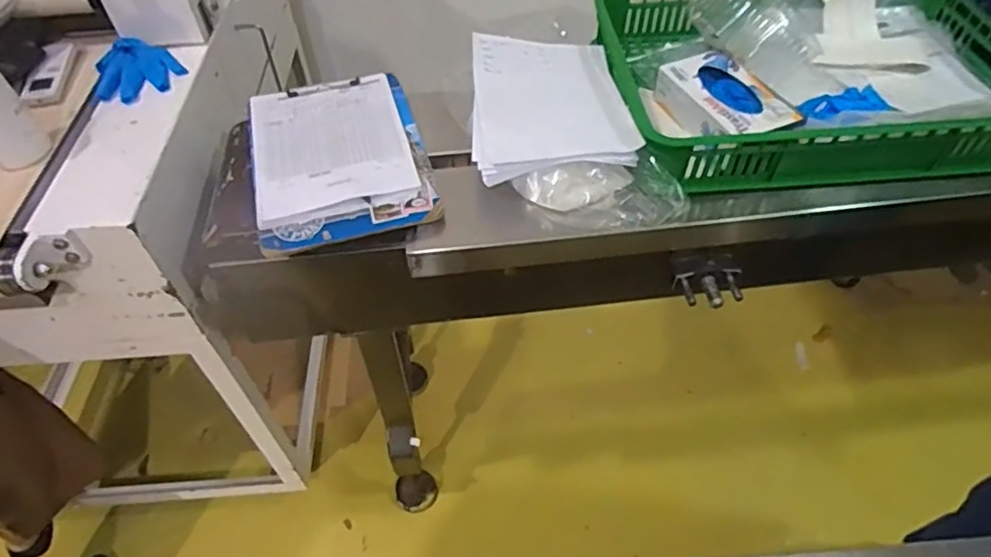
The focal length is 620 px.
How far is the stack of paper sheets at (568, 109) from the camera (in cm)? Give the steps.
Edges: (471, 143), (645, 143)
Real span ≈ 25.6 cm
Span in the image = 645 − 471 = 174 px
Depth = focal length × real span ÷ span in the image = 620 × 25.6 ÷ 174 = 91.2 cm
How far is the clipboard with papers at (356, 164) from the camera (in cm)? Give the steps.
Edges: (253, 185), (425, 152)
Real span ≈ 25.8 cm
Span in the image = √((425 − 253)² + (185 − 152)²) = 175 px
Depth = focal length × real span ÷ span in the image = 620 × 25.8 ÷ 175 = 91.4 cm
